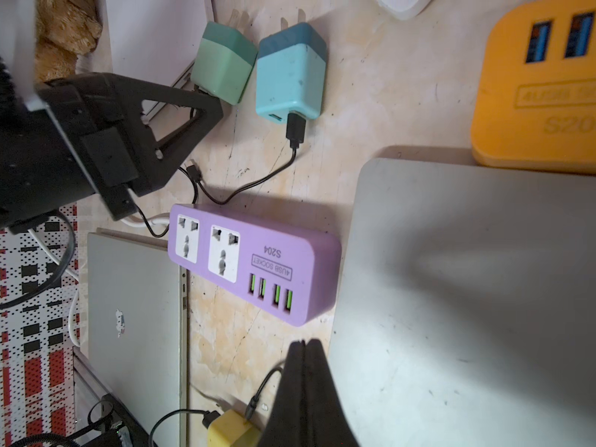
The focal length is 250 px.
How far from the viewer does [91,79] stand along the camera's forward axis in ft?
0.453

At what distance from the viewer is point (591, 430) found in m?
0.088

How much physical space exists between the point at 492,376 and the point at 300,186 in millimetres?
139

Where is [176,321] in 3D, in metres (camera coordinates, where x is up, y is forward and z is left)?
(-0.096, 0.268, 0.128)

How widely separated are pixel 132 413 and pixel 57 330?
347 mm

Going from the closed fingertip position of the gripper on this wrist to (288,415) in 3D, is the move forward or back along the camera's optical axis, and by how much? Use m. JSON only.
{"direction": "back", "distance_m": 0.030}

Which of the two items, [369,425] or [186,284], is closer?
[369,425]

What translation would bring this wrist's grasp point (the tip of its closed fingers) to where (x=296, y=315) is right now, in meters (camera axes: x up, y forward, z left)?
(0.000, 0.049, 0.003)

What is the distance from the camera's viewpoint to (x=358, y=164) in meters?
0.153

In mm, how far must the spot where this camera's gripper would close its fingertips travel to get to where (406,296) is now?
61

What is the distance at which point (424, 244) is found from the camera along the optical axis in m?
0.120

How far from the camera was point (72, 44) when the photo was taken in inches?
15.70

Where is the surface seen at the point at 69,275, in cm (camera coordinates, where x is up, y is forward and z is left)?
(-10.4, 55.4, 49.5)

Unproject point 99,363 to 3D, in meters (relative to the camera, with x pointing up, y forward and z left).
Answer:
(-0.217, 0.426, 0.329)

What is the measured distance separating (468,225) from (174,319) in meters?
0.277

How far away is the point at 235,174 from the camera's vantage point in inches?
8.73

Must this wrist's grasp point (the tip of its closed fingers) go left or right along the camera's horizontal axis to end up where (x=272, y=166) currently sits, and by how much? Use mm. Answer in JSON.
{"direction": "left", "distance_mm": 22}

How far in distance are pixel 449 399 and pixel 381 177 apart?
0.337 feet

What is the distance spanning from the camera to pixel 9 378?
49.4 cm

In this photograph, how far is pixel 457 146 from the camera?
0.122 meters

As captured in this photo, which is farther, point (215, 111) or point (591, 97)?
point (215, 111)

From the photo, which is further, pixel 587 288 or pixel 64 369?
pixel 64 369

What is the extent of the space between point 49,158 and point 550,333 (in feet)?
0.799

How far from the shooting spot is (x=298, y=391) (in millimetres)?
73

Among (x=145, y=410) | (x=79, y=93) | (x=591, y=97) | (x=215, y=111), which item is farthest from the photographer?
(x=145, y=410)

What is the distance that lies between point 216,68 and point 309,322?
19.1 cm

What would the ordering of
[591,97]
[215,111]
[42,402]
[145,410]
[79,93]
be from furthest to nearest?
[42,402] → [145,410] → [215,111] → [79,93] → [591,97]
